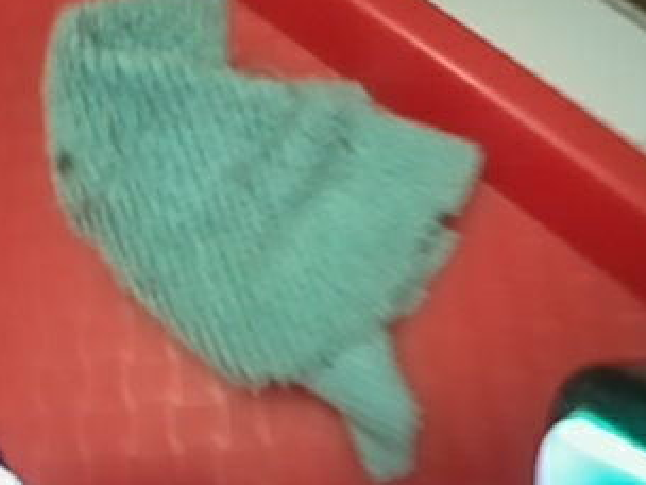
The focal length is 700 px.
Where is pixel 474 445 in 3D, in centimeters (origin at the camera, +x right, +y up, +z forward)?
(2.8, -3.8, 13.1)

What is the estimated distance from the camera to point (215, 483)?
5.01 inches

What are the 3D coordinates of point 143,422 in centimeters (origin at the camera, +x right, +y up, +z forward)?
(-3.3, -3.3, 13.0)

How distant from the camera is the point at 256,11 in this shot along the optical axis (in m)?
0.156

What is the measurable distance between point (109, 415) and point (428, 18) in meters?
0.098

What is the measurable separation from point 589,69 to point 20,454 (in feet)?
0.479

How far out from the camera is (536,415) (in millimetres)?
134

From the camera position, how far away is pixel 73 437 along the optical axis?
0.128 meters

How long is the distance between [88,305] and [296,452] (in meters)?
0.049

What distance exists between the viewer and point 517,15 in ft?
0.538

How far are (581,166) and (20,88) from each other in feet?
0.383

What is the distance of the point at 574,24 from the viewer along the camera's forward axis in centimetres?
16.5

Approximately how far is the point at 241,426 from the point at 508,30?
0.107m

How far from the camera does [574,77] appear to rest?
0.161 meters

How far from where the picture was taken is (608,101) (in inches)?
6.27

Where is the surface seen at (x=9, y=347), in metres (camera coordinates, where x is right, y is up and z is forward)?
(-0.060, -0.020, 0.132)

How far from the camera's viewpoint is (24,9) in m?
0.153
